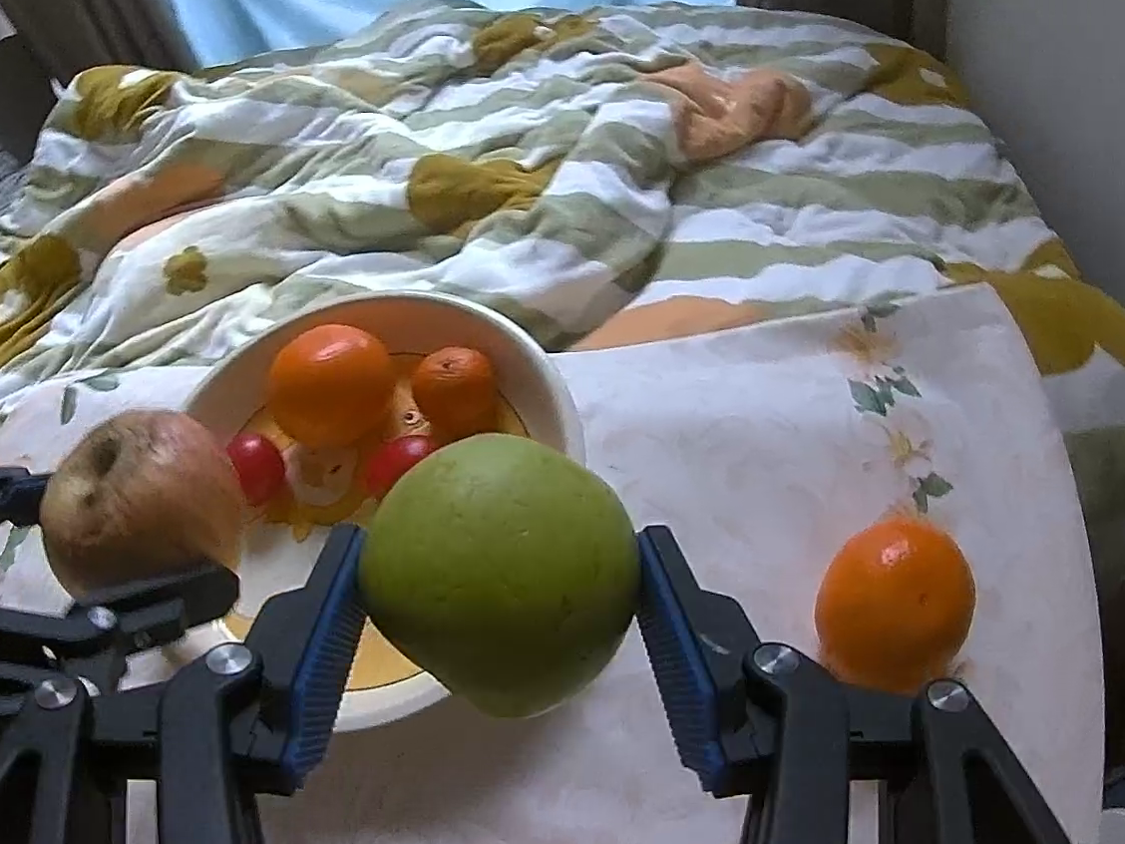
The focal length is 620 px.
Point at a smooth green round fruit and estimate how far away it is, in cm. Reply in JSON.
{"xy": [498, 575], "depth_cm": 9.3}
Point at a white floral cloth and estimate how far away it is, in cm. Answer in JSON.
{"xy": [747, 425], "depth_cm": 24.8}
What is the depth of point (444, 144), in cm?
78.6
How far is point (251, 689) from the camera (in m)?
0.070
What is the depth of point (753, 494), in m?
0.229
